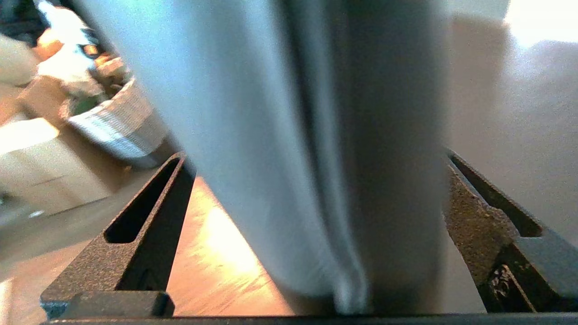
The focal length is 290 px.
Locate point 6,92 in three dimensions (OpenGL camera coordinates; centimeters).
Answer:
(-116.4, 30.3, -116.8)

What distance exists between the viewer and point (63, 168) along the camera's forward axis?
101.2 centimetres

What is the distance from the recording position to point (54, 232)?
3.497 ft

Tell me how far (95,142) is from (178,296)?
680 mm

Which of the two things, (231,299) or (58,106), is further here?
(58,106)

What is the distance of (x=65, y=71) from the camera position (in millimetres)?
1019

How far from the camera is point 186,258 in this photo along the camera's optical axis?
2.918 ft

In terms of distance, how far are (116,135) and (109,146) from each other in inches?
3.06

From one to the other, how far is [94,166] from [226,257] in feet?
2.076

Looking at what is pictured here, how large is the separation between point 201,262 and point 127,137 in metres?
0.534

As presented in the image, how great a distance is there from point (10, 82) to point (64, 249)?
2.725 feet

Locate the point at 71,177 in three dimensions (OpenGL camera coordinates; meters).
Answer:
(-0.801, -0.038, -1.043)

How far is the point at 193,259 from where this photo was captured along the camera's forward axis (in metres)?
0.883

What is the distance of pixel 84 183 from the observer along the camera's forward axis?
107.3cm

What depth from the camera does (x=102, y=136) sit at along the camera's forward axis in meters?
1.010

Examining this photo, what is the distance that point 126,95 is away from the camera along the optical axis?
99.0 centimetres

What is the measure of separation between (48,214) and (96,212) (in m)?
0.226

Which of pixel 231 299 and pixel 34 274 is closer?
pixel 231 299

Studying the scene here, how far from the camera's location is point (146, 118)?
3.545ft

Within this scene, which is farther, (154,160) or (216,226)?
(154,160)

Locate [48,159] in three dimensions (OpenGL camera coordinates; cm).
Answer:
(-83.1, 2.4, -98.0)
